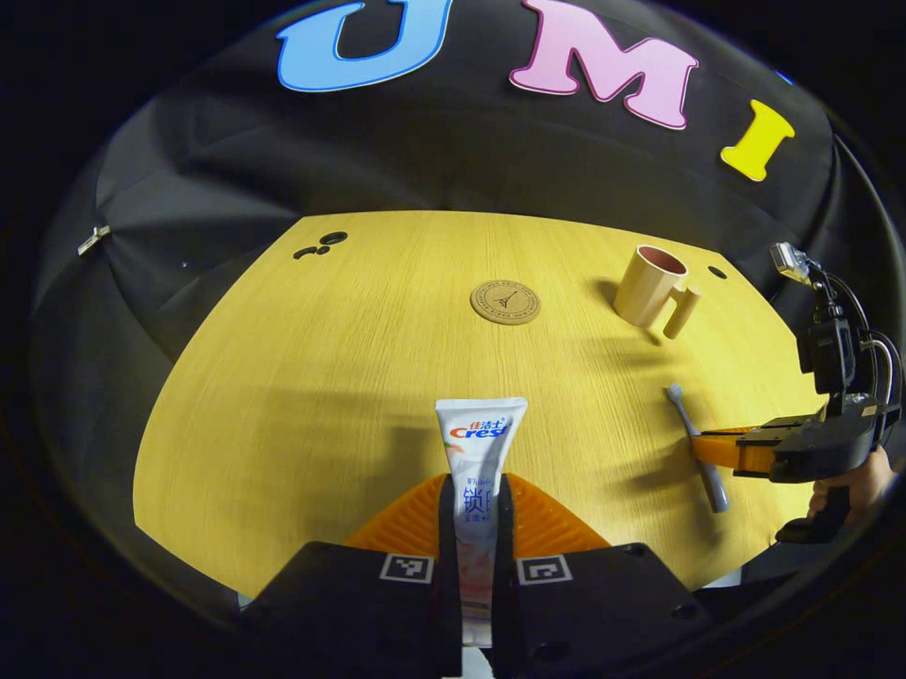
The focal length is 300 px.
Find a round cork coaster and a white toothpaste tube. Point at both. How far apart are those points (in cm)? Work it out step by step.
Round cork coaster: at (506, 303), depth ≈ 38.6 cm
White toothpaste tube: at (479, 453), depth ≈ 13.1 cm
Gap in the image plane ≈ 12.6 cm
Depth gap = 38.6 - 13.1 = 25.5 cm
Straight-line distance = √(gap in the image plane² + depth gap²) = √(12.6² + 25.5²) = 28.4 cm
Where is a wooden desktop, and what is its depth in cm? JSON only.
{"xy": [330, 377], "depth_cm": 27.7}
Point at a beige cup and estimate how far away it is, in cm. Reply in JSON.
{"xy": [649, 288], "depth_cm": 33.8}
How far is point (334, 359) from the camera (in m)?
0.294
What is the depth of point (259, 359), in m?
0.277
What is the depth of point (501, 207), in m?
0.556
